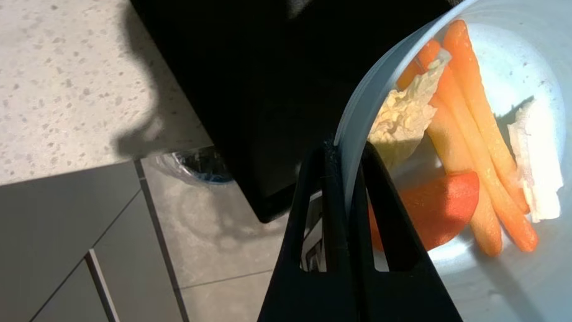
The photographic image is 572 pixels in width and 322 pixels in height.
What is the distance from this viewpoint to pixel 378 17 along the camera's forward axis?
24.7cm

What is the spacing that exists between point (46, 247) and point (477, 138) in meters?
0.623

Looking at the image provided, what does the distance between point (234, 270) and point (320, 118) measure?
102.2 centimetres

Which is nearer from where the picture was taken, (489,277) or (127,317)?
(489,277)

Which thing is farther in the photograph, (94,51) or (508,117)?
(94,51)

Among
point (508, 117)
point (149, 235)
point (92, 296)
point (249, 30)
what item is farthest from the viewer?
point (149, 235)

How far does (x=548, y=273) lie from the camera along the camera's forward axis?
5.54 inches

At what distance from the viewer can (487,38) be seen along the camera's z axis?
142 millimetres

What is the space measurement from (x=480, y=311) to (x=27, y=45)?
27.1cm

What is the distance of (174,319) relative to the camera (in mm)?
1056

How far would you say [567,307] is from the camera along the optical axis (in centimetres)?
13.1

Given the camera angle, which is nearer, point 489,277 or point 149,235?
point 489,277

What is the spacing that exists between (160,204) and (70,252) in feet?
1.583

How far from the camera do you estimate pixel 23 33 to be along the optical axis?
24.0cm

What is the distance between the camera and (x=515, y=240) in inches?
5.79

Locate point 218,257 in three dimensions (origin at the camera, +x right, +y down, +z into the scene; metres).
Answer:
(-0.198, 0.281, 1.187)

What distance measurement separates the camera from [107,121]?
0.841ft

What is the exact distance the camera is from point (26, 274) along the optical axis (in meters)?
0.534

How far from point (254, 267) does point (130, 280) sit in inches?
16.89

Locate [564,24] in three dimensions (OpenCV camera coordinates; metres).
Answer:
(0.087, -0.043, 0.122)

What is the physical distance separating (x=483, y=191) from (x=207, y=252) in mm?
1113

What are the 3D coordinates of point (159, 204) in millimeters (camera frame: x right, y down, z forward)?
(-348, 119, 1127)

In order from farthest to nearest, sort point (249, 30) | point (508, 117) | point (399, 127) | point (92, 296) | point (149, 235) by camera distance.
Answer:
point (149, 235) → point (92, 296) → point (249, 30) → point (508, 117) → point (399, 127)
